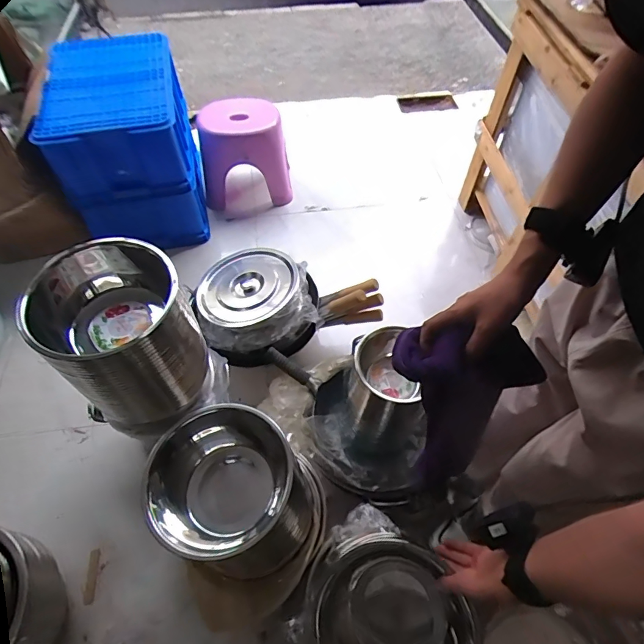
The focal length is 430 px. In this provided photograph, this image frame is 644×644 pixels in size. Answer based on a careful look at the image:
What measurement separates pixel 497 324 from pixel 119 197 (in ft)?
4.240

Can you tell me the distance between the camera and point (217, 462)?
2.647 feet

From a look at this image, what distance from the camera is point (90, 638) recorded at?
965mm

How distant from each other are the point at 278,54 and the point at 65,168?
5.685 feet

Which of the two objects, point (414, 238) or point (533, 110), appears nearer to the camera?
point (533, 110)

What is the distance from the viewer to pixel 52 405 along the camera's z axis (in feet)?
4.432

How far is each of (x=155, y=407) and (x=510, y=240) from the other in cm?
117.0

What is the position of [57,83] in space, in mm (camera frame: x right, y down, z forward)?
(-829, -748, 1354)

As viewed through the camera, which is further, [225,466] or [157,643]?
[157,643]

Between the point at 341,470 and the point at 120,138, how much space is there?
1125 millimetres

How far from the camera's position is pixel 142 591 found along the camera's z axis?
1.057 meters

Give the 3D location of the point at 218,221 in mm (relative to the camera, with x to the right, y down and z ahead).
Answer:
(-404, -392, 1690)

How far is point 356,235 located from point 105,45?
1.226 m

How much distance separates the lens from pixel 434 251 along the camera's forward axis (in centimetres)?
234.9

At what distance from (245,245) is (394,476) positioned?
1.085 metres

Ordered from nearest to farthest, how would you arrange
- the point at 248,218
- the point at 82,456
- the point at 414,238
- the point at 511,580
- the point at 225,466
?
the point at 511,580 → the point at 225,466 → the point at 82,456 → the point at 248,218 → the point at 414,238

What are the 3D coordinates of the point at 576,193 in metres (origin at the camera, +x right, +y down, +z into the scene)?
(0.259, -0.131, 0.441)

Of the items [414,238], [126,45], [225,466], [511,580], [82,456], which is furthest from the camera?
[414,238]

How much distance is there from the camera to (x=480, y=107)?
7.348 ft

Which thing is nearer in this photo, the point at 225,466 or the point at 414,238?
the point at 225,466

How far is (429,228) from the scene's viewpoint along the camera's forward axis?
224.8cm

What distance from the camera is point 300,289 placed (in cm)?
120.9

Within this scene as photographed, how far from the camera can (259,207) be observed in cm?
173.6
